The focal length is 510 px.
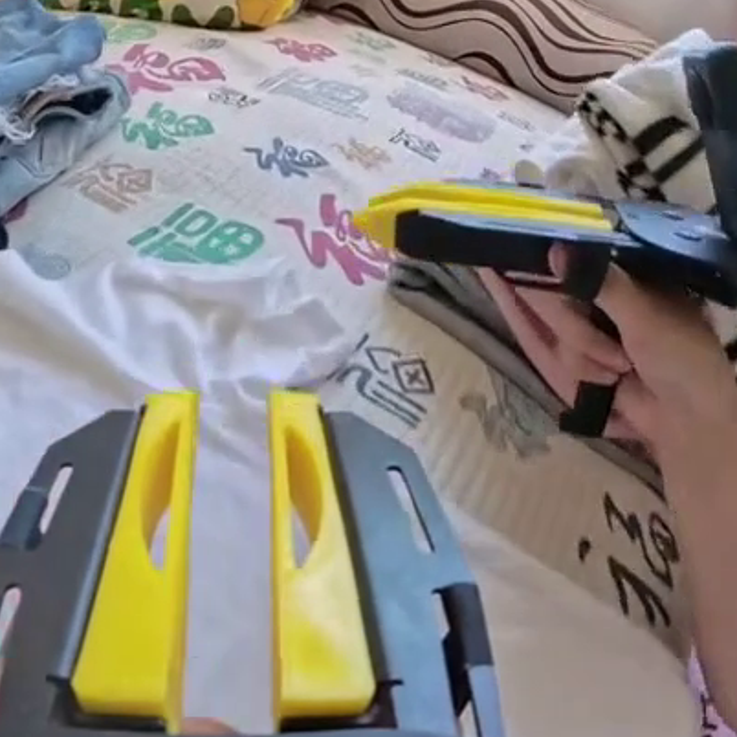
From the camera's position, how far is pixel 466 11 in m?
1.252

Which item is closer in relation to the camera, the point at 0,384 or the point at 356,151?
the point at 0,384

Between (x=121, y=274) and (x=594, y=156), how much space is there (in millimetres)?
440

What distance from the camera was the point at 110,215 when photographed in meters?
0.512

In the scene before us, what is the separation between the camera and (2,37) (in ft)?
1.501

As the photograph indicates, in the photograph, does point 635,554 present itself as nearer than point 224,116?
Yes

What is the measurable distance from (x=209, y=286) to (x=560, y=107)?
1205 mm

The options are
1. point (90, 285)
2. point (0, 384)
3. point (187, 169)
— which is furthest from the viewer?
point (187, 169)

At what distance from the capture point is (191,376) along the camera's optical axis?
1.346 ft

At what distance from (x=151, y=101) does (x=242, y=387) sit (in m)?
0.567

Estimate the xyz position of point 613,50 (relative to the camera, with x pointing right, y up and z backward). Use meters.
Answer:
(0.721, 0.845, -1.215)

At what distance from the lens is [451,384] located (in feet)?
1.639

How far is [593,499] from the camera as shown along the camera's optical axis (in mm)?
472

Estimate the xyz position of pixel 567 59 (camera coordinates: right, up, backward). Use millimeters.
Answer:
(579, 809, -1229)

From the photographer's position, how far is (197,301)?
467mm

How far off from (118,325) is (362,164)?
45.0 centimetres

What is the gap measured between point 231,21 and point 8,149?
2.788 ft

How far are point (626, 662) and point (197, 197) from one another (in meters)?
0.640

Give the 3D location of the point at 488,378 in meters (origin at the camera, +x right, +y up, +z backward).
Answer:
(0.122, -0.010, -0.522)

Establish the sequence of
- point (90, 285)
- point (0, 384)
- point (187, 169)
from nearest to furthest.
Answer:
point (0, 384)
point (90, 285)
point (187, 169)

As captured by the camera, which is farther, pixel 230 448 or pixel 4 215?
pixel 4 215

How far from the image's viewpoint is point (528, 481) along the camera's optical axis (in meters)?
0.459

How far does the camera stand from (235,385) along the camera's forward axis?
16.51 inches
